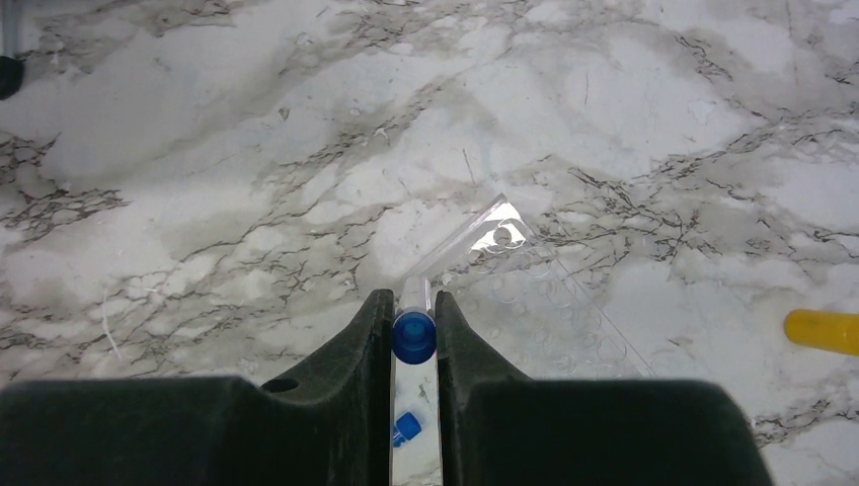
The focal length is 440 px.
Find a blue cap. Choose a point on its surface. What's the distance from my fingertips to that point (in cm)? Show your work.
Where the fingertips would meet: at (416, 301), depth: about 14.9 cm
Blue cap: at (412, 344), depth: about 12.0 cm
Forward = object depth - fingertip depth = 12.0 - 14.9 = -2.9 cm
Right of the fingertips: about 0.0 cm
Down from the fingertips: about 0.8 cm
Distance = sqrt(forward^2 + right^2 + down^2) = sqrt((-2.9)^2 + 0.0^2 + 0.8^2) = 3.0 cm
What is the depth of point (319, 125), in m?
0.253
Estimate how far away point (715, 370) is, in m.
0.246
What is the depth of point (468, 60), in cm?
25.6
